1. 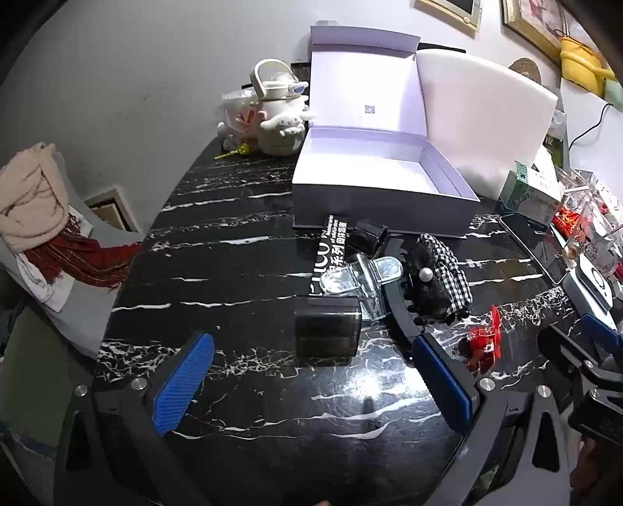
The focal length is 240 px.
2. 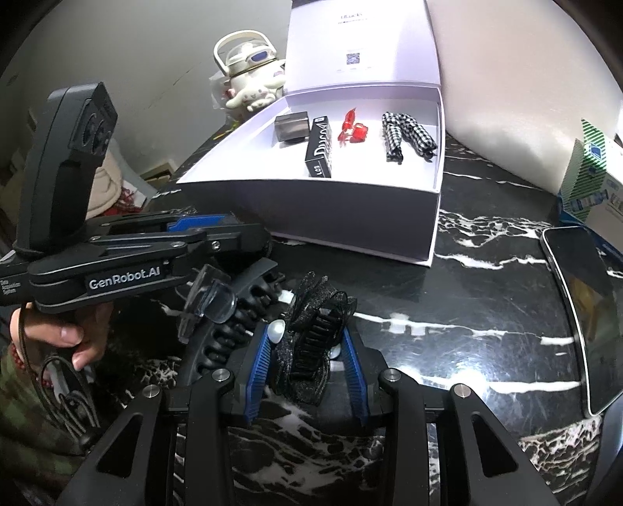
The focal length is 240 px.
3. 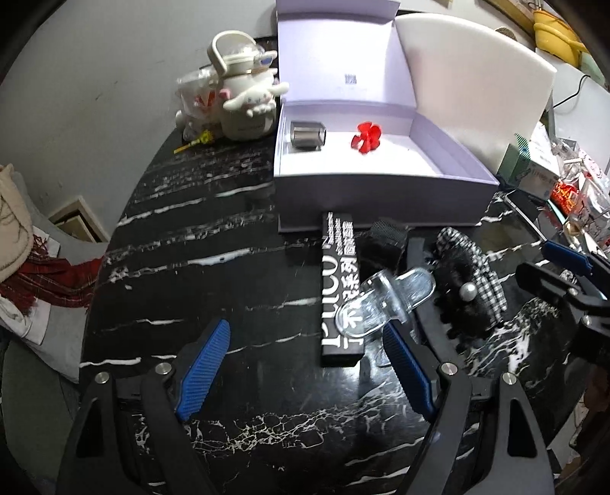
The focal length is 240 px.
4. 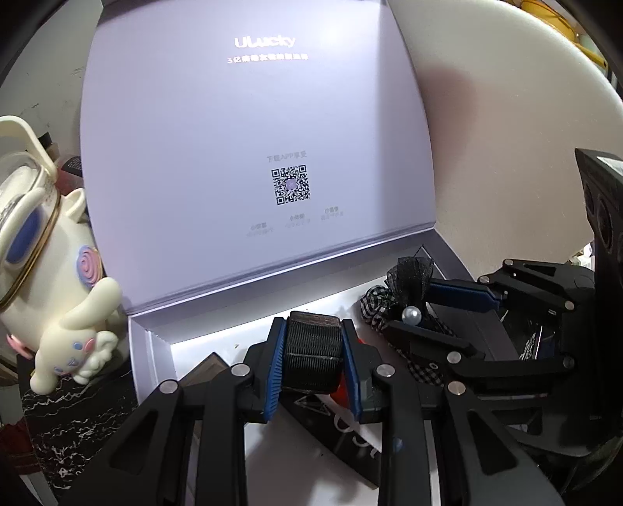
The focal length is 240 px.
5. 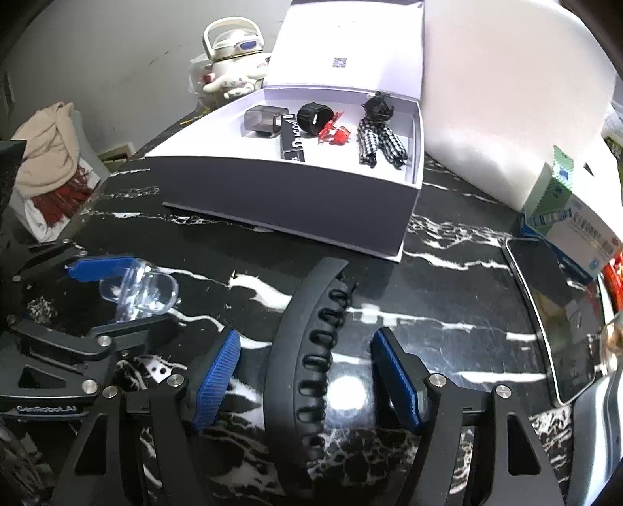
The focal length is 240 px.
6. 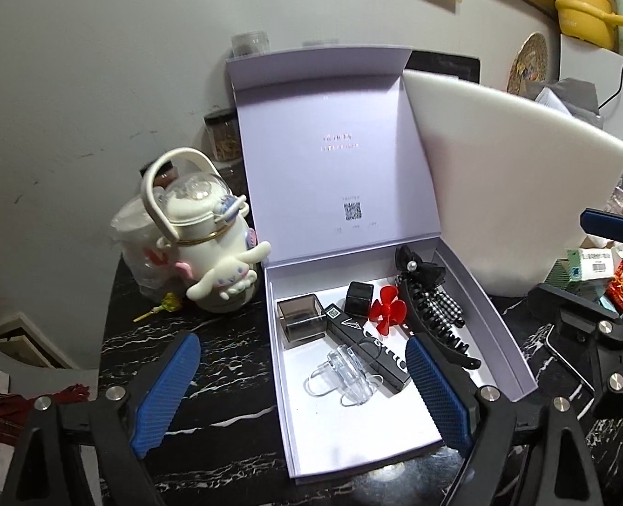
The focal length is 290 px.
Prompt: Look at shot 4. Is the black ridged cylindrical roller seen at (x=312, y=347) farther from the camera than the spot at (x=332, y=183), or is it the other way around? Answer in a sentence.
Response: Between the black ridged cylindrical roller seen at (x=312, y=347) and the spot at (x=332, y=183), the object deeper in the scene is the spot at (x=332, y=183).

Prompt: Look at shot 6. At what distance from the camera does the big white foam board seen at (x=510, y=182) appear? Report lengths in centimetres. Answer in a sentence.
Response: Seen from the camera, the big white foam board seen at (x=510, y=182) lies at a depth of 24.9 centimeters.

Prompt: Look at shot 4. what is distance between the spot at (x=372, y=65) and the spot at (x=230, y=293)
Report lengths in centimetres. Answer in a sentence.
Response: The segment joining the spot at (x=372, y=65) and the spot at (x=230, y=293) has a length of 17.0 centimeters.

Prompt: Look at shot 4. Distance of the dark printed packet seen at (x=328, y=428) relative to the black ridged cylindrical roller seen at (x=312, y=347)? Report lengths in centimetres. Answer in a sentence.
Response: The straight-line distance between the black ridged cylindrical roller seen at (x=312, y=347) and the dark printed packet seen at (x=328, y=428) is 5.6 centimeters.

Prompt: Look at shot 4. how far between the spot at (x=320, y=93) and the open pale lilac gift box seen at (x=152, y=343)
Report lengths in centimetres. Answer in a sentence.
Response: The spot at (x=320, y=93) and the open pale lilac gift box seen at (x=152, y=343) are 18.0 centimeters apart.

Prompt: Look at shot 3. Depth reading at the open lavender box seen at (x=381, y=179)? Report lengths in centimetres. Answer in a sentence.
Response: The camera is separated from the open lavender box seen at (x=381, y=179) by 16.9 centimeters.

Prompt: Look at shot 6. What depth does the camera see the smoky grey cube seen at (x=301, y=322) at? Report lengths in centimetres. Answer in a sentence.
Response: The smoky grey cube seen at (x=301, y=322) appears at a camera distance of 28.6 centimeters.

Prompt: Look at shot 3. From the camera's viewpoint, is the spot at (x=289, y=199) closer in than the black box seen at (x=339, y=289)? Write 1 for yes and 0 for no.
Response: 0

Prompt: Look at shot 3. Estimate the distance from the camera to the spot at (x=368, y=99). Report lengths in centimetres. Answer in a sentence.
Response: The spot at (x=368, y=99) is at a depth of 29.7 centimeters.

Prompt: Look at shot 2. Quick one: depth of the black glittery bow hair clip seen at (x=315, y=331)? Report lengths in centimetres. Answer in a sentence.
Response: From the look of it, the black glittery bow hair clip seen at (x=315, y=331) is 10.9 centimeters from the camera.

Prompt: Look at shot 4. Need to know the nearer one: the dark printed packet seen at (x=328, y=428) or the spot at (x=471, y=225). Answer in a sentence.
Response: Out of the dark printed packet seen at (x=328, y=428) and the spot at (x=471, y=225), closest to the camera is the dark printed packet seen at (x=328, y=428).

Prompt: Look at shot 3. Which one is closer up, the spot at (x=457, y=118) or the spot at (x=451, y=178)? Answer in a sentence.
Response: Measured from the camera, the closer of the spot at (x=457, y=118) and the spot at (x=451, y=178) is the spot at (x=451, y=178).

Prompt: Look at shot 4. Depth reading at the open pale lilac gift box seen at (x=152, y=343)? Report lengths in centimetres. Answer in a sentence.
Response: The depth of the open pale lilac gift box seen at (x=152, y=343) is 12.0 centimeters.

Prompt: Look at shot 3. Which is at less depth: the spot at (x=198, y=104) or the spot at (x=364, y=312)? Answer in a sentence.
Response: Between the spot at (x=198, y=104) and the spot at (x=364, y=312), the one that comes first in depth is the spot at (x=364, y=312).

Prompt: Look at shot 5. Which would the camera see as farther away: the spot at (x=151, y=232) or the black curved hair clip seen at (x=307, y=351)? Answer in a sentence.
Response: Of the spot at (x=151, y=232) and the black curved hair clip seen at (x=307, y=351), the one with the larger depth is the spot at (x=151, y=232).

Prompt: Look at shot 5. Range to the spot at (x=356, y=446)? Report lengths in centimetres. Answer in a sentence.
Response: The spot at (x=356, y=446) sits 8.6 centimeters from the camera.

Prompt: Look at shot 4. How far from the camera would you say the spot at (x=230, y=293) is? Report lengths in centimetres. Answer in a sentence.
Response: The spot at (x=230, y=293) lies at roughly 12.8 centimeters from the camera.

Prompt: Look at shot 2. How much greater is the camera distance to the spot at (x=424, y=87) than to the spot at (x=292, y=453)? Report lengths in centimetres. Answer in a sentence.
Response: From the camera, the spot at (x=424, y=87) is more distant than the spot at (x=292, y=453) by 10.2 centimeters.

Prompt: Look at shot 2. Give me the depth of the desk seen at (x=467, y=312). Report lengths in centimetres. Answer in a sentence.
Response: The desk seen at (x=467, y=312) sits 11.6 centimeters from the camera.

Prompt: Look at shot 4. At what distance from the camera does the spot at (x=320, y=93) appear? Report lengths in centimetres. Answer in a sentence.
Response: The estimated depth of the spot at (x=320, y=93) from the camera is 10.9 centimeters.

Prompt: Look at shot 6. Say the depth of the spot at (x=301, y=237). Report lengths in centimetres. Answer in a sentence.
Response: The spot at (x=301, y=237) has a depth from the camera of 32.0 centimeters.

